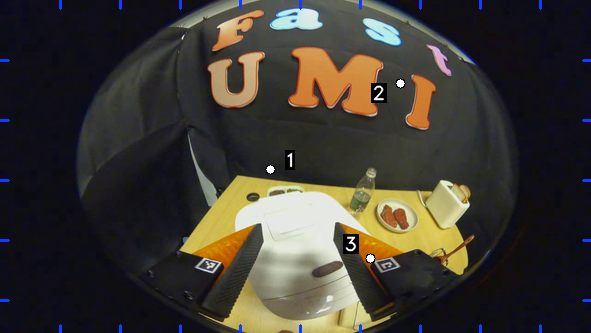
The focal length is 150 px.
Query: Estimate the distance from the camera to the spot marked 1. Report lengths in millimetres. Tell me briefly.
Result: Maybe 747 mm.
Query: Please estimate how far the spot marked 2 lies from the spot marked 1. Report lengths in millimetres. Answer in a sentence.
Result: It's about 774 mm.
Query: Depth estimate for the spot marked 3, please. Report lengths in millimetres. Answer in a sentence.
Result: Its depth is about 76 mm.
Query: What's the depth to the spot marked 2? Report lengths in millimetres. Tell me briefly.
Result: Somewhere near 388 mm.
